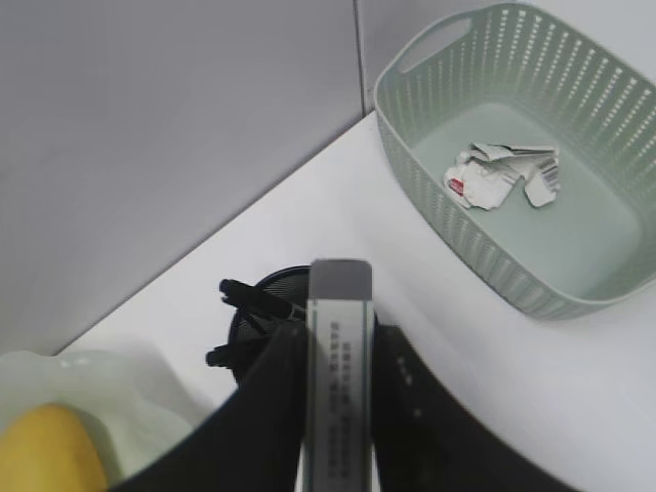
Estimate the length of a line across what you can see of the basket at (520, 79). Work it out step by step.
Real size ~ 16.5 cm
Opposite edges: (448, 244), (627, 66)
Apparent size = sqrt((627 - 448)**2 + (244 - 66)**2) = 252 px
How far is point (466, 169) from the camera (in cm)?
40.0
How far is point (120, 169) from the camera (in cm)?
30.5
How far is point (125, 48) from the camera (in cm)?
25.3
